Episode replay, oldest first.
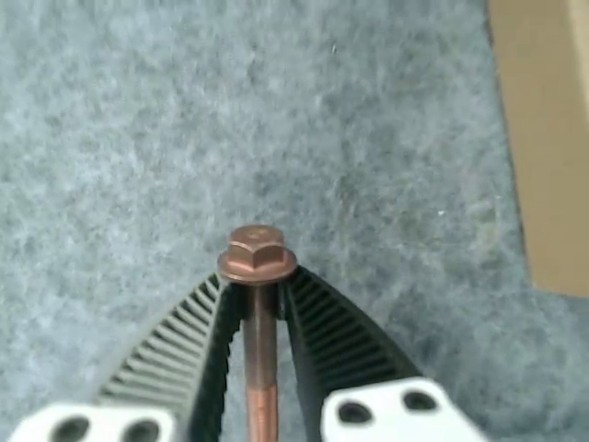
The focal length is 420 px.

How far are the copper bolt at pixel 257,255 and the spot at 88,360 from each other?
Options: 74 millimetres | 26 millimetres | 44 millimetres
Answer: 74 millimetres
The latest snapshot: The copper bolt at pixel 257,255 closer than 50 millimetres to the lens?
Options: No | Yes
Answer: No
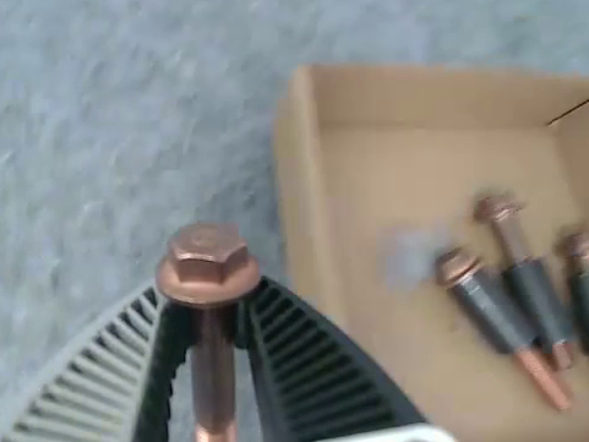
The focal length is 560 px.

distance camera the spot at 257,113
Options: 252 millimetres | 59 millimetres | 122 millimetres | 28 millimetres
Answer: 252 millimetres
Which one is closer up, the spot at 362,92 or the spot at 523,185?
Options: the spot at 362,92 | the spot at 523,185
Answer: the spot at 362,92
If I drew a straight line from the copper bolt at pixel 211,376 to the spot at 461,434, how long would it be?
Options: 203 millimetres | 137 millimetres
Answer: 137 millimetres
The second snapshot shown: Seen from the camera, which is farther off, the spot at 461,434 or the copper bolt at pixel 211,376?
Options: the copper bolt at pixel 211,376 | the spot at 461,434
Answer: the spot at 461,434
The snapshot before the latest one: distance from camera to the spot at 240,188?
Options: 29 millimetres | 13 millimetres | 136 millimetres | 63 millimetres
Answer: 136 millimetres
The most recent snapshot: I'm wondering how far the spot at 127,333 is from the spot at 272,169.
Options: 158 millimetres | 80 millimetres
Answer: 158 millimetres
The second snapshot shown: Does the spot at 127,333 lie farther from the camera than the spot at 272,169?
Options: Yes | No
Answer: No
